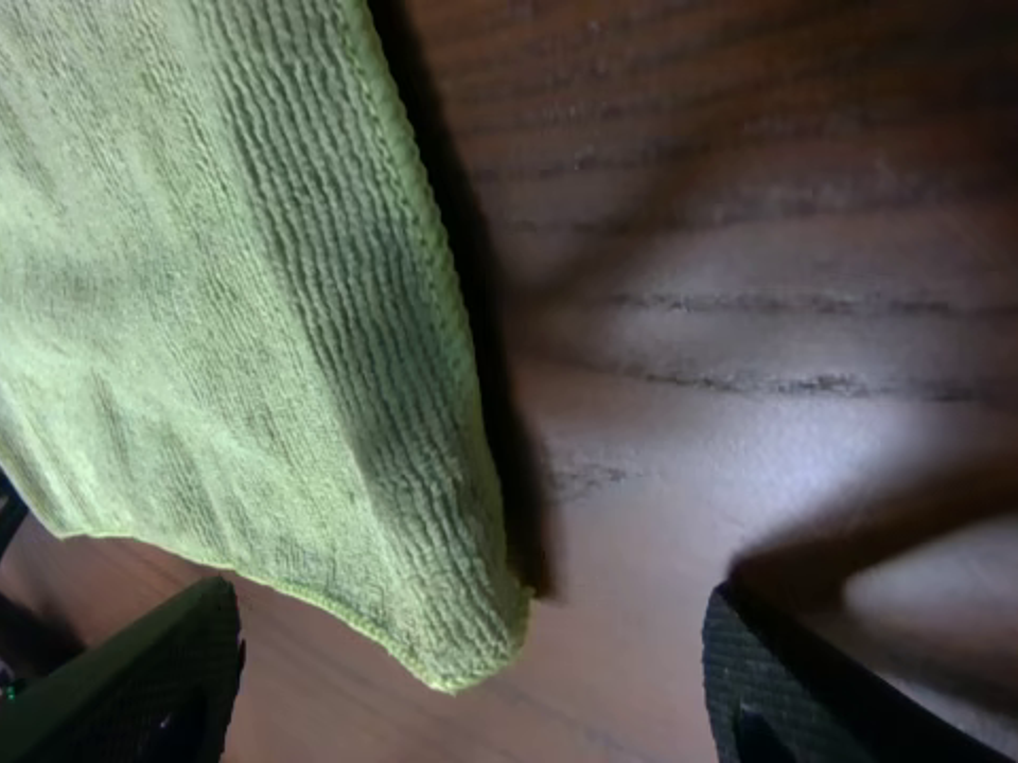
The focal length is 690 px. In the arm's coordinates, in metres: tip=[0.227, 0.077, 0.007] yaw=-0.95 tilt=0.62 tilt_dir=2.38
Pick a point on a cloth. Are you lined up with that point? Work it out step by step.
Cloth: pixel (130, 162)
Spot straight below the gripper: (547, 537)
Gap right in the image ~ -0.099 m
Gap up in the image ~ 0.046 m
Image right, in the arm's axes = (cos(yaw), sin(yaw)) = (cos(-0.95), sin(-0.95)) = (0.582, -0.813)
Image up, in the arm's axes = (-sin(yaw), cos(yaw)) = (0.813, 0.582)
Move = gap right * image right + gap up * image up = -0.099 * (0.582, -0.813) + 0.046 * (0.813, 0.582) = (-0.020, 0.107) m
Target = tip + move = (0.227, 0.077) + (-0.020, 0.107) = (0.207, 0.184) m
Distance to move = sqrt((-0.020)**2 + 0.107**2) = 0.109 m
Lined up (within 0.02 m)? 0.109 >= 0.02, so no
